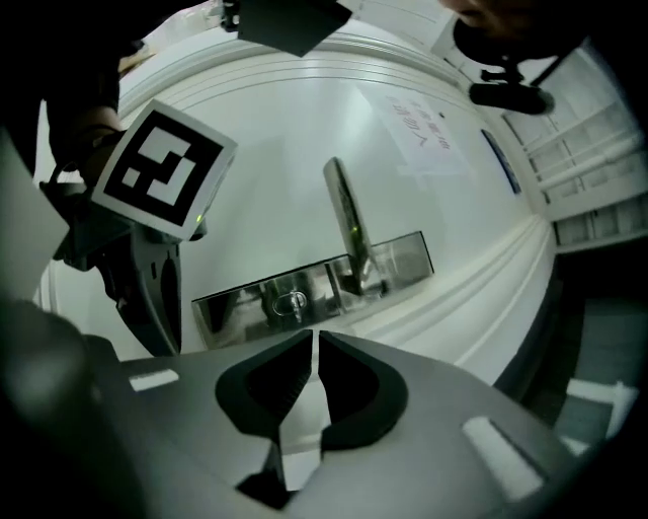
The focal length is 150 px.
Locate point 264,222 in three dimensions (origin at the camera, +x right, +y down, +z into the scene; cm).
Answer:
(-7.4, -4.3, 18.6)

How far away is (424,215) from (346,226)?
0.170 m

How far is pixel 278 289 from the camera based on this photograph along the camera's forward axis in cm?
16.5

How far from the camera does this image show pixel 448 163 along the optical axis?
0.798 ft

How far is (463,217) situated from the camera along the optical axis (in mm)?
226

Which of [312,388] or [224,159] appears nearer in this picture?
[224,159]

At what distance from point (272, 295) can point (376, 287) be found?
0.109 m

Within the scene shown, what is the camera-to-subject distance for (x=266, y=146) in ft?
0.667

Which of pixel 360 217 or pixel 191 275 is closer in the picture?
pixel 360 217

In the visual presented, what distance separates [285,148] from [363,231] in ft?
0.633

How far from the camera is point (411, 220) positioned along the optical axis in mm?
209

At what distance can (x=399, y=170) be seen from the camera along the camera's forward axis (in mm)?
222

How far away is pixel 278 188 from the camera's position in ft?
0.639

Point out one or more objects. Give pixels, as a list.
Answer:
- door notice (424,126)

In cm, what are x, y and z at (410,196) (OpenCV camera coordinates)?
(14.0, -9.6, 21.6)

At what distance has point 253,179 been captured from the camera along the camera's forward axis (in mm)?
193

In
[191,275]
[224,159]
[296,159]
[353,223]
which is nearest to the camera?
[224,159]

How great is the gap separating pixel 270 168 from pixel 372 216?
160 mm
